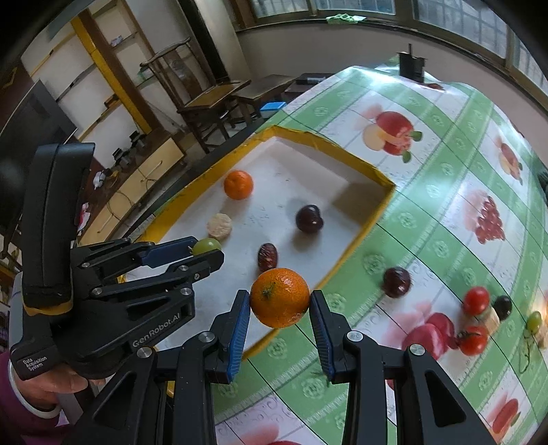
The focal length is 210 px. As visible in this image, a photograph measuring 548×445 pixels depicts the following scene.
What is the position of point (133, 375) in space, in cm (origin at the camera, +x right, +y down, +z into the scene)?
(-5.1, 4.8, 5.2)

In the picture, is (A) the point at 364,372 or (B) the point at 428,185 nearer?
(A) the point at 364,372

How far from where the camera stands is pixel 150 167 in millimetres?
1366

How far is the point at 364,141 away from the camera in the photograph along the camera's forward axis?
247 mm

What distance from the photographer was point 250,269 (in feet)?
0.727

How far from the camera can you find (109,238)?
1391 millimetres

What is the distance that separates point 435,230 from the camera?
7.52 inches

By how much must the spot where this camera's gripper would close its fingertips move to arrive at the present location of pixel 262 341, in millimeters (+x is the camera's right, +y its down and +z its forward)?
(-11, 38, 17)

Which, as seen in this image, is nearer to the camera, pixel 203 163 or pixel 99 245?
pixel 99 245

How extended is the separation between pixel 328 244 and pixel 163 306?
0.544ft

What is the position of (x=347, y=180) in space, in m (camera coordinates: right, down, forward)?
(0.086, -0.075, 0.236)

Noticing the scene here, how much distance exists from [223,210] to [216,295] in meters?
0.106

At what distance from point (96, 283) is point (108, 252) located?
5.6 cm

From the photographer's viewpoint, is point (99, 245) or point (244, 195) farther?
point (244, 195)

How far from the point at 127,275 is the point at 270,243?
19.9 centimetres

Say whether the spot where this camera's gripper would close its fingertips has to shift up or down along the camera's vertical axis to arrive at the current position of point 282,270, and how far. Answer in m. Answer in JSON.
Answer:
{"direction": "up", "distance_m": 0.020}

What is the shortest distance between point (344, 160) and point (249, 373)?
244 millimetres

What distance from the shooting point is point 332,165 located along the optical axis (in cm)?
23.5

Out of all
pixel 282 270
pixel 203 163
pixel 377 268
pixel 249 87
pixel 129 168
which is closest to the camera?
pixel 282 270

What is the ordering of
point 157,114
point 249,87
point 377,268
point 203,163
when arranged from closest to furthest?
1. point 377,268
2. point 203,163
3. point 249,87
4. point 157,114

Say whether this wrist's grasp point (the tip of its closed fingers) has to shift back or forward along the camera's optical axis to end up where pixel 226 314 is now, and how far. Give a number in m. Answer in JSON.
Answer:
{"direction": "back", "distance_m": 0.032}

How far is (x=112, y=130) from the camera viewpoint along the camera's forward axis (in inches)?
47.23

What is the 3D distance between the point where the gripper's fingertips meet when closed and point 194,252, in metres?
0.094

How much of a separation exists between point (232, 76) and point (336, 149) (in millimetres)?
1769

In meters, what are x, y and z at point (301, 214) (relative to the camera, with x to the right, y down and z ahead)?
(0.026, -0.029, 0.211)

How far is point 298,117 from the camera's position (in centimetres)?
28.5

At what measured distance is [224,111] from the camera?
1179mm
